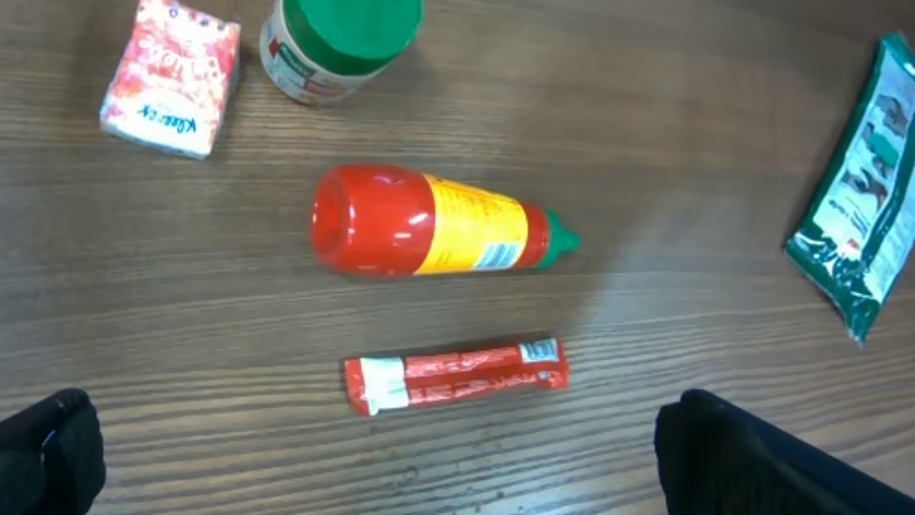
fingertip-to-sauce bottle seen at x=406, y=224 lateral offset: Right: 1.0 centimetres
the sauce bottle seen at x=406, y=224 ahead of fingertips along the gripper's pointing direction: 20.3 centimetres
